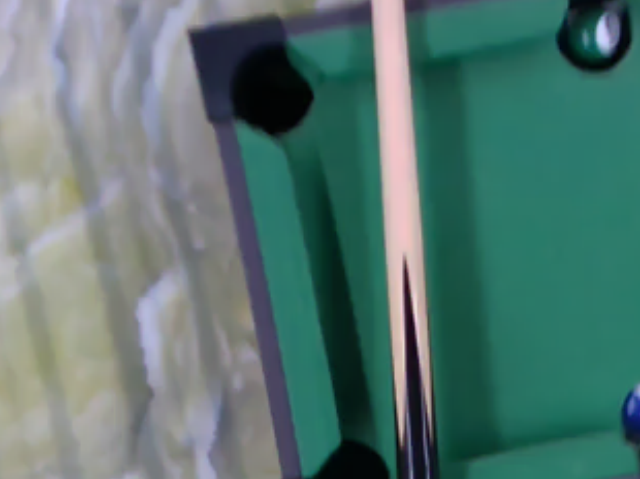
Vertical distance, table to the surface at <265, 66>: 6.6 centimetres
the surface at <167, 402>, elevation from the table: 0.0 centimetres
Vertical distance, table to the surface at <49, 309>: 0.0 centimetres
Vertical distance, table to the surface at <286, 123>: 4.9 centimetres
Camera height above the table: 48.4 centimetres
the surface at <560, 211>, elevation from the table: 5.6 centimetres
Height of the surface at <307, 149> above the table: 5.7 centimetres
